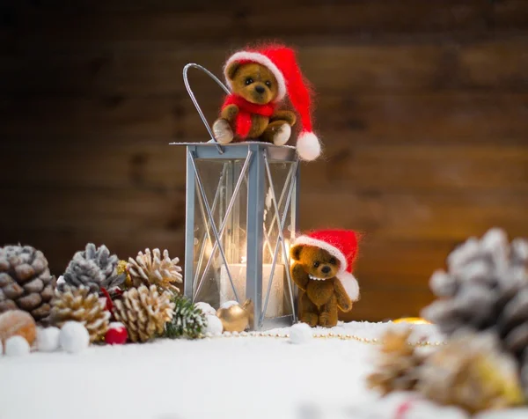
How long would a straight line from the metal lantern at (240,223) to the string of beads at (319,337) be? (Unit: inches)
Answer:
around 5.1 inches
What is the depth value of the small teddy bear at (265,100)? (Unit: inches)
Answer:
around 40.1 inches
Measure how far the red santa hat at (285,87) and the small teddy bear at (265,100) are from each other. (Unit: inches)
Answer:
around 1.2 inches
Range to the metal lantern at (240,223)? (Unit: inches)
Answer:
around 40.6 inches
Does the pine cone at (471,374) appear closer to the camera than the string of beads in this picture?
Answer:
yes
